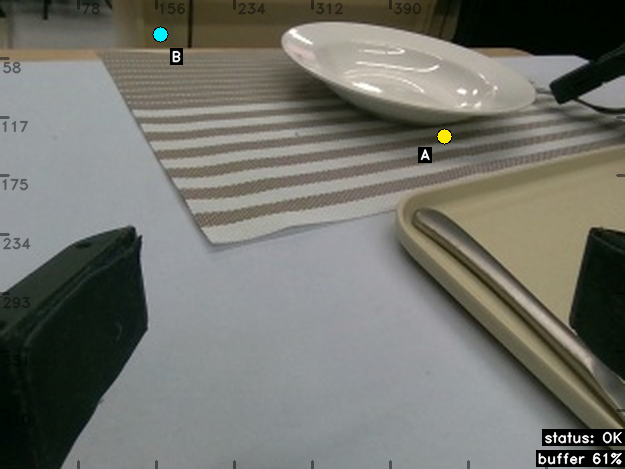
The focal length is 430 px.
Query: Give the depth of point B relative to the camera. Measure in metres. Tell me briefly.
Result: Maybe 1.364 m.
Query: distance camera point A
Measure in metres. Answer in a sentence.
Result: I'd estimate 0.339 m.
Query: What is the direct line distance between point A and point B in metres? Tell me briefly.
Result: Around 1.304 m.
